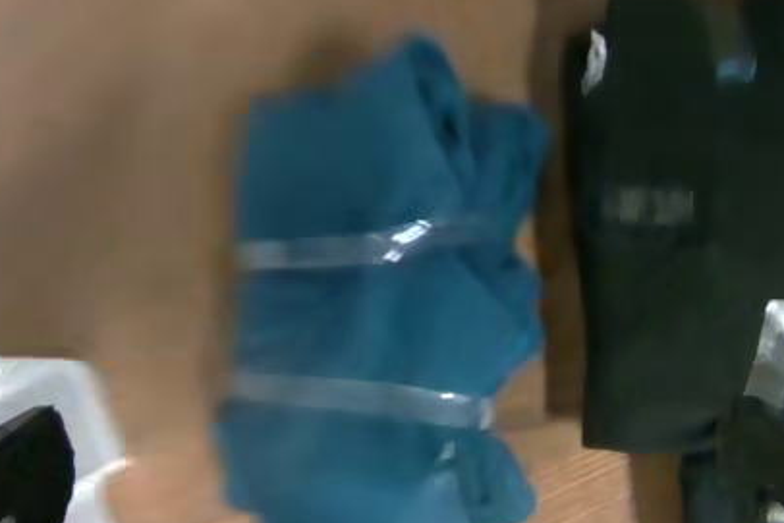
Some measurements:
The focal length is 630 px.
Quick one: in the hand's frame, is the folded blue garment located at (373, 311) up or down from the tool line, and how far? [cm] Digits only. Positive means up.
-6.4
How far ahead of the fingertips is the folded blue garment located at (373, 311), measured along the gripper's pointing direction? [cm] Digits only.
13.2
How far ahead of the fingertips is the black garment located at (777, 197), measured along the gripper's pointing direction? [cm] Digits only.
13.2
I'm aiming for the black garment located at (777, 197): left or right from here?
right
